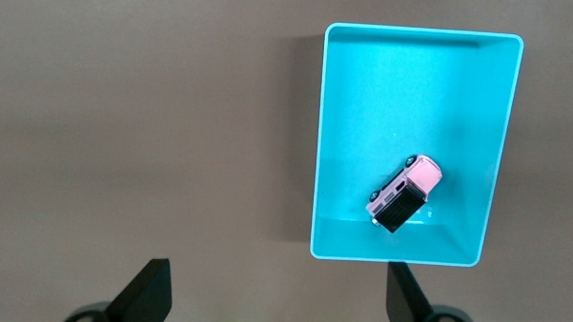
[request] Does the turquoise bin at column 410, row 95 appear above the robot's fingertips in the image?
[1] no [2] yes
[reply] [2] yes
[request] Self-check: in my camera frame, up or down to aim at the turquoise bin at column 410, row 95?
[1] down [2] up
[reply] [2] up
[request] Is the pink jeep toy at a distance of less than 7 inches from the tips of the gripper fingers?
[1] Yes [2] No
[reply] [2] No
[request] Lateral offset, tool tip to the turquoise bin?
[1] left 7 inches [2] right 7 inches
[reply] [2] right 7 inches
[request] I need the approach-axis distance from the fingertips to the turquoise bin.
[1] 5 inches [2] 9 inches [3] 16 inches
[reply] [3] 16 inches
